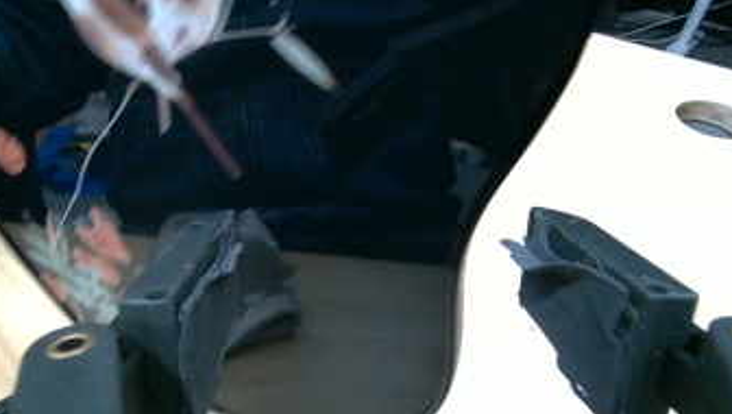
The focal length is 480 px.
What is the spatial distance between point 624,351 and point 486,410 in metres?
0.147

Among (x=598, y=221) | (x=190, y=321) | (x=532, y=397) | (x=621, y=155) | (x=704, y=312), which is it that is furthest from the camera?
(x=621, y=155)

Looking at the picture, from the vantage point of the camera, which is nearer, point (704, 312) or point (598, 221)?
point (704, 312)

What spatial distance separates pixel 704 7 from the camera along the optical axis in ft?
5.228

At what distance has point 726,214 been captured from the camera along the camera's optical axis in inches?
11.20

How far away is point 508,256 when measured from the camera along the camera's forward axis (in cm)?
26.2

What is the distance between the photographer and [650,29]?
1.756 metres

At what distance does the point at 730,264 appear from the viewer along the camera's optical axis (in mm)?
258

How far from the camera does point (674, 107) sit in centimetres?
36.4

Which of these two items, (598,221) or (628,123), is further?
(628,123)

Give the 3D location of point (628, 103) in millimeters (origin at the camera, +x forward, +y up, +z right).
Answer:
(368, 79, 199)

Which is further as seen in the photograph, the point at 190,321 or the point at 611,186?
the point at 611,186

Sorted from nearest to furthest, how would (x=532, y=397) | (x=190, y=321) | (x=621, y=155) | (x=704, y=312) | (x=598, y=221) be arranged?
(x=190, y=321)
(x=532, y=397)
(x=704, y=312)
(x=598, y=221)
(x=621, y=155)

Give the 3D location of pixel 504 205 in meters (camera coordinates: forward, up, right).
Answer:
(0.290, 0.001, 0.083)

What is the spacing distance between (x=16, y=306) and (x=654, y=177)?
1.246 ft

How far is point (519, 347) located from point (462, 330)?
0.087 feet

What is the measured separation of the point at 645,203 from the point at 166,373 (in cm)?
30.0

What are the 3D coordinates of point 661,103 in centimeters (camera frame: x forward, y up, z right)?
(36.8, 7.8, 22.3)

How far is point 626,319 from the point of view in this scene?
0.237 ft

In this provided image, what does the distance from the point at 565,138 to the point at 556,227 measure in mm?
272

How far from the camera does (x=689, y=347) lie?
7.0cm

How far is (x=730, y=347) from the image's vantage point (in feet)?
0.204

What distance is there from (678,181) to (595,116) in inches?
3.02
